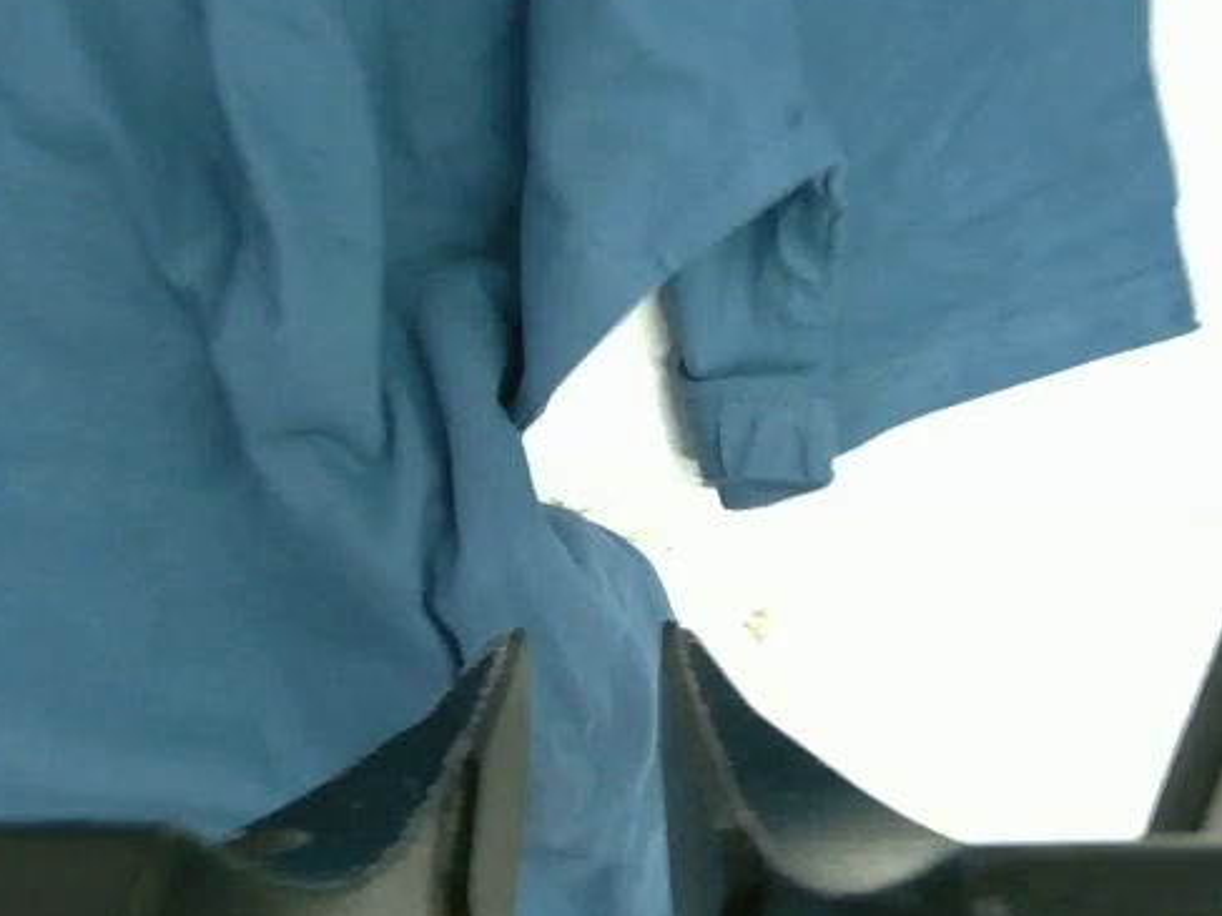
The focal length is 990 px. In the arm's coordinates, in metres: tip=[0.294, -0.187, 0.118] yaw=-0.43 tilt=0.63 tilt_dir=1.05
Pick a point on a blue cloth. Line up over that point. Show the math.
Blue cloth: pixel (204, 244)
Going straight down, the gripper lands at: (576, 554)
Error right in the picture: about -0.085 m
Error up in the picture: about 0.063 m
Picture right, in the arm's axes = (cos(yaw), sin(yaw)) = (cos(-0.43), sin(-0.43)) = (0.909, -0.417)
Picture up, in the arm's axes = (-sin(yaw), cos(yaw)) = (0.417, 0.909)
Move = error right * picture right + error up * picture up = -0.085 * (0.909, -0.417) + 0.063 * (0.417, 0.909) = (-0.051, 0.093) m
Goal = tip + move = (0.294, -0.187) + (-0.051, 0.093) = (0.243, -0.094) m
Distance to move = sqrt((-0.051)^2 + 0.093^2) = 0.106 m
Already lined up (within 0.02 m)? 0.106 >= 0.02, so no
